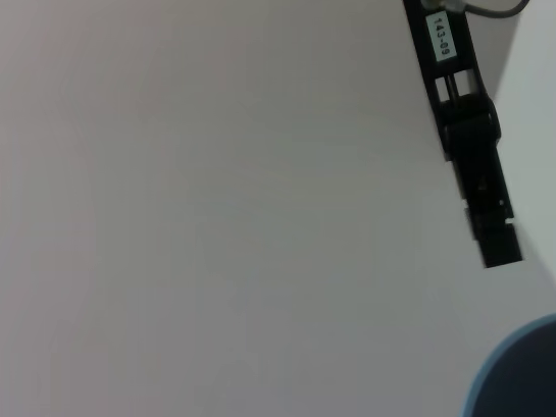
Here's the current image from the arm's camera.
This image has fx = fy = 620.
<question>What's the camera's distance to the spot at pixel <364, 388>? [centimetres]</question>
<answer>48.4 centimetres</answer>
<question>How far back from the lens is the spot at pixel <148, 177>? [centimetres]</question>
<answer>67.2 centimetres</answer>
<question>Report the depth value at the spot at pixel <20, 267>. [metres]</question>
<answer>0.572 metres</answer>
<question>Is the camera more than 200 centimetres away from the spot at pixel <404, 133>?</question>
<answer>Nope</answer>
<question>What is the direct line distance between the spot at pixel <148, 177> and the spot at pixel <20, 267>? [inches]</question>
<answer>6.4 inches</answer>
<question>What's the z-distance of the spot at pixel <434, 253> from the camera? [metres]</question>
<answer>0.602 metres</answer>
